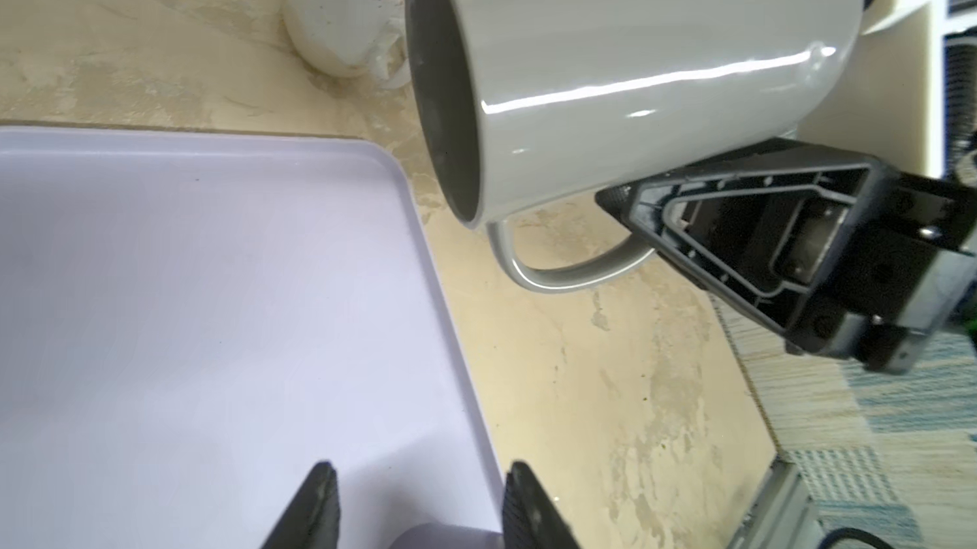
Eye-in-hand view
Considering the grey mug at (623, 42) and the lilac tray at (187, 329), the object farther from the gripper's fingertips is the lilac tray.
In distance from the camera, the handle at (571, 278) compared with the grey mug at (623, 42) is farther.
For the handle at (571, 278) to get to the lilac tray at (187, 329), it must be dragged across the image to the left.
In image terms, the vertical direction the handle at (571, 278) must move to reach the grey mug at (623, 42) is up.
